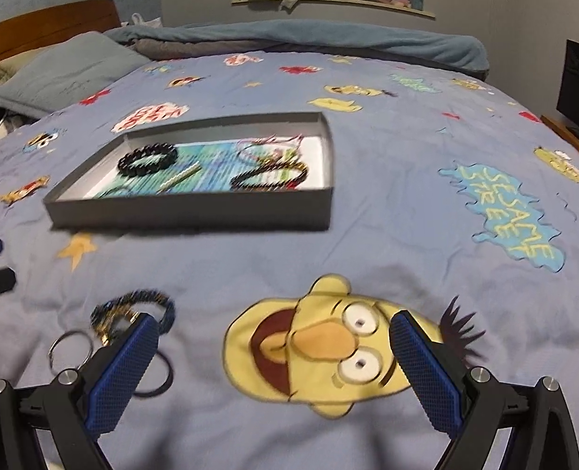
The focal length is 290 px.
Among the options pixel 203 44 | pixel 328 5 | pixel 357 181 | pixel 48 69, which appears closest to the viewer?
pixel 357 181

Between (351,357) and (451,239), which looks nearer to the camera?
(351,357)

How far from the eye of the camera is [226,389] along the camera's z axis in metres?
0.15

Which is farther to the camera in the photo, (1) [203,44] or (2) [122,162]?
(1) [203,44]

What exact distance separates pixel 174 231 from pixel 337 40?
1166 millimetres

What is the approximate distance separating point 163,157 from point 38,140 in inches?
20.13

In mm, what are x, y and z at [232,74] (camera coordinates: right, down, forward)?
(-161, -471, 741)

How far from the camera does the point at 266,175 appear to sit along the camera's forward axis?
0.940 ft

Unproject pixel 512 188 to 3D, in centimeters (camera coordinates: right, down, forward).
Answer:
(27.2, -5.6, 27.0)

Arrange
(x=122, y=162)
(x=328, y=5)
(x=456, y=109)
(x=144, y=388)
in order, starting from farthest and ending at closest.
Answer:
(x=328, y=5)
(x=456, y=109)
(x=122, y=162)
(x=144, y=388)

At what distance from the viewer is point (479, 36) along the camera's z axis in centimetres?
156.0

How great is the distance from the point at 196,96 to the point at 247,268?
0.55 m

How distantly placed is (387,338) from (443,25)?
2.57m

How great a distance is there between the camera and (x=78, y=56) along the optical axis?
0.78 metres

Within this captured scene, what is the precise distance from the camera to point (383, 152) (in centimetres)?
32.3

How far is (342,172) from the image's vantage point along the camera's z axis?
0.29m

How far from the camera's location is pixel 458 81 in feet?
2.49

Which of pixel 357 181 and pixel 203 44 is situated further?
pixel 203 44

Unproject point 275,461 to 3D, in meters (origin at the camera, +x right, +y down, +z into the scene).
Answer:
(-0.005, 0.117, 0.115)

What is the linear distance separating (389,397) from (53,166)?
0.57 meters

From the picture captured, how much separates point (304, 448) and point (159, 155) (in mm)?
376

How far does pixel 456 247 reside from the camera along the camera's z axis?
0.21 meters

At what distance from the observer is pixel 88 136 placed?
0.46 meters
